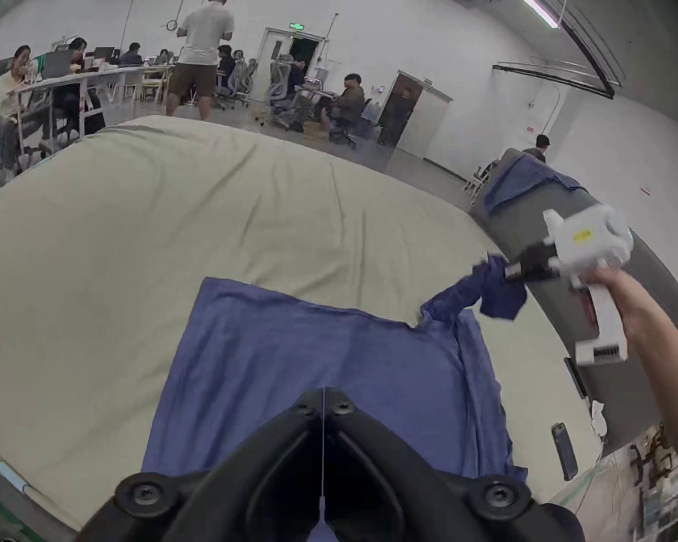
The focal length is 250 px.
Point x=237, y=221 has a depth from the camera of 51.0 centimeters.
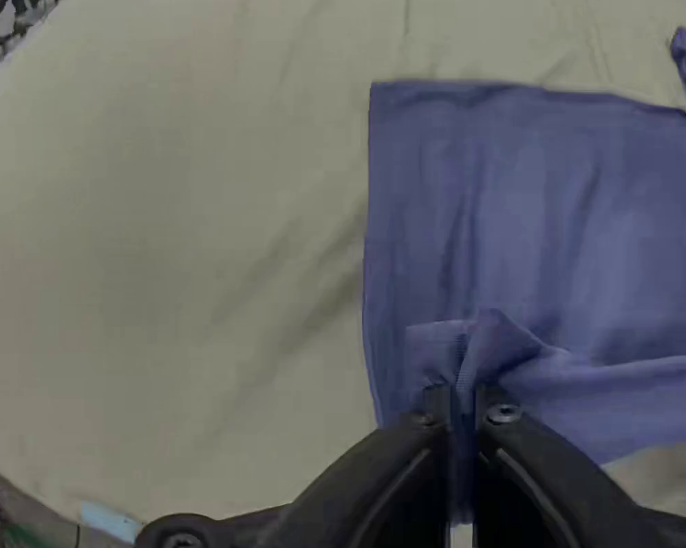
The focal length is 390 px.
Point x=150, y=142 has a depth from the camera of 36.7 centimeters.
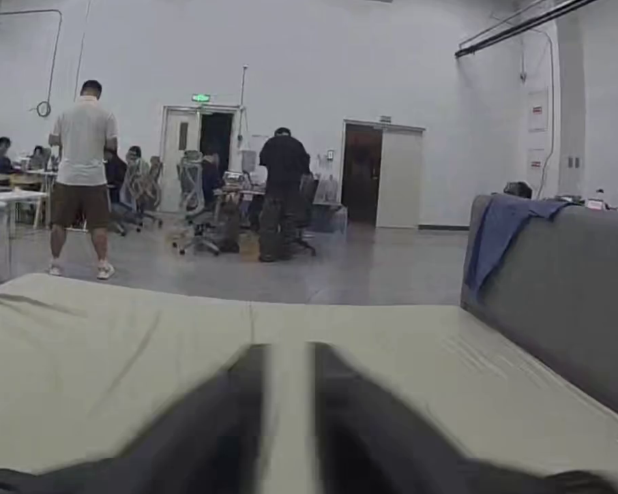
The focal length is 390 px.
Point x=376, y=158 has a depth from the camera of 745.9 centimeters.
